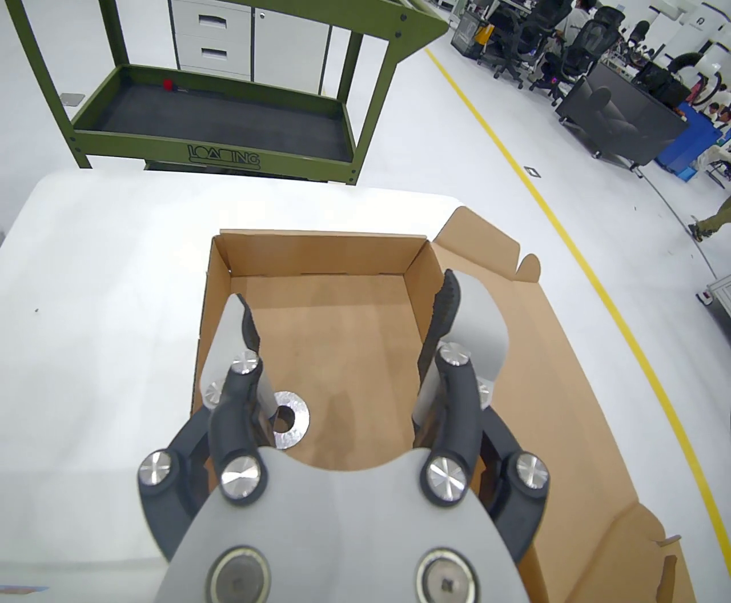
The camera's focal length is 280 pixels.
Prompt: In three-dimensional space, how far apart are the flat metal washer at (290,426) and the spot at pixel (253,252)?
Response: 0.164 m.

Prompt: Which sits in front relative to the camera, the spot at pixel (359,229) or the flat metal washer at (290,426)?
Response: The flat metal washer at (290,426).

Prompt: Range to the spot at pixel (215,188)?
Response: 0.360 m.

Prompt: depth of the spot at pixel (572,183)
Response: 2.103 m.

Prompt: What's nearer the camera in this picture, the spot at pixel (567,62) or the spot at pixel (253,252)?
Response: The spot at pixel (253,252).

